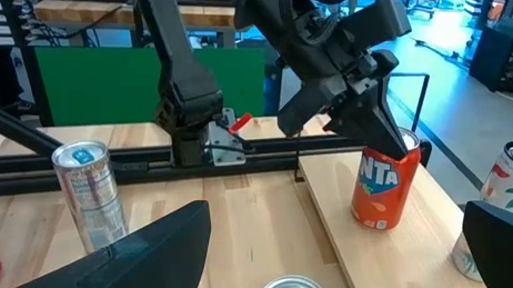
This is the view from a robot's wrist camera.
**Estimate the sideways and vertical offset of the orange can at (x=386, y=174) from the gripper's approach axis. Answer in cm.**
7.3 cm to the right, 10.4 cm down.

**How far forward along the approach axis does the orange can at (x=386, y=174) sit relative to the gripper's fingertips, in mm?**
Roughly 279 mm.

